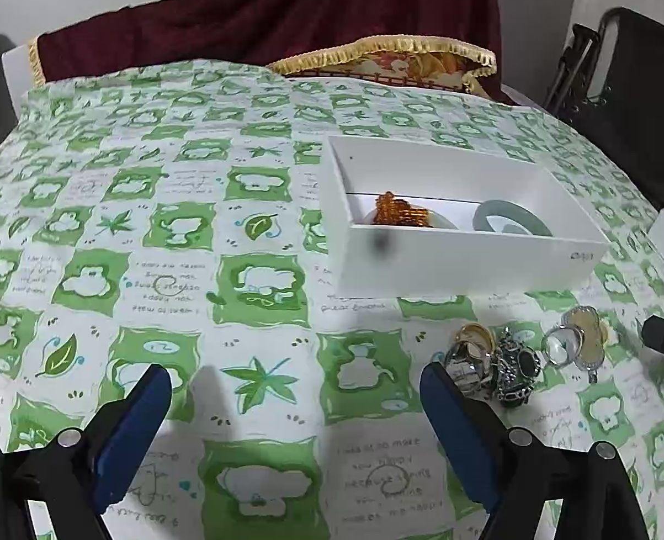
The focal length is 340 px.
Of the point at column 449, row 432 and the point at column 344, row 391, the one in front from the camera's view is the point at column 449, row 432.
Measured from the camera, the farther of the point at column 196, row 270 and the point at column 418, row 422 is the point at column 196, row 270.
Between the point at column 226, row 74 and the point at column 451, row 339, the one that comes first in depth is the point at column 451, row 339.
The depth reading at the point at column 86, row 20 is 10.9 inches.
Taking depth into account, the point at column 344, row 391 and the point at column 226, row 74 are 17.2 inches apart.
